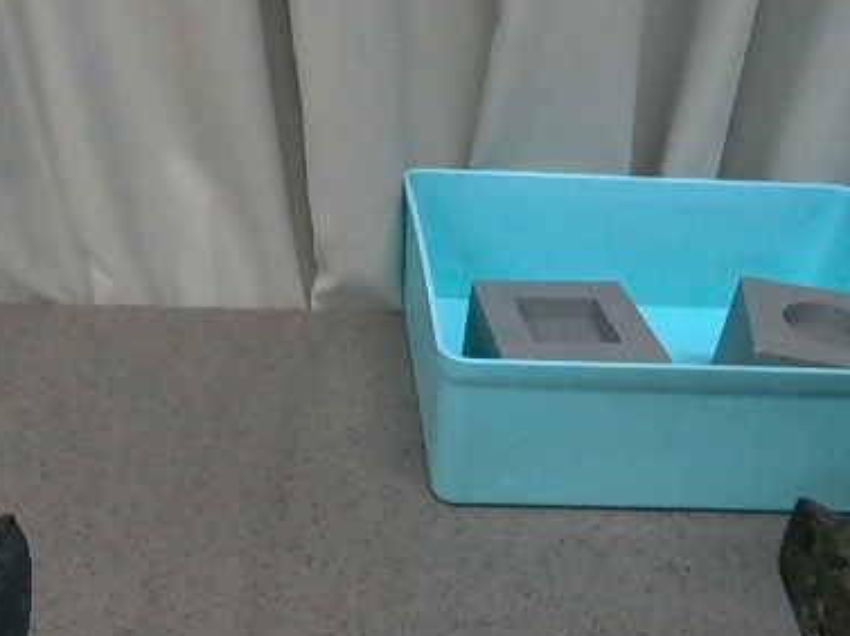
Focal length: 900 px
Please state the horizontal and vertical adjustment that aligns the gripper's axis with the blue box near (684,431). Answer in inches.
7.0 inches to the right, then 7.2 inches down
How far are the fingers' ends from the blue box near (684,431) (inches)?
15.4 inches
